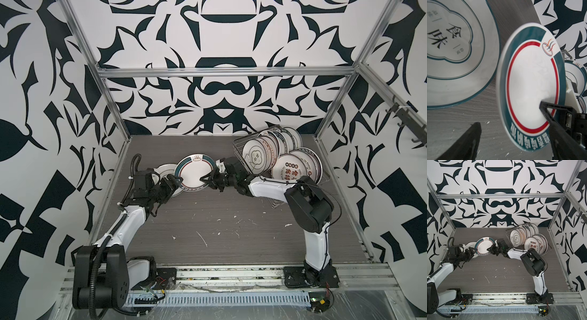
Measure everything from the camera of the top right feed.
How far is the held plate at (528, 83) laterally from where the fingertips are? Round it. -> 0.03 metres to the right
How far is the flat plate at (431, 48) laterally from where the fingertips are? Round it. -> 0.11 metres to the left
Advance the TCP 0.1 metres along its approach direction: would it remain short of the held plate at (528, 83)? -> no
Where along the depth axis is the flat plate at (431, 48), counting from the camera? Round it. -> 0.12 metres
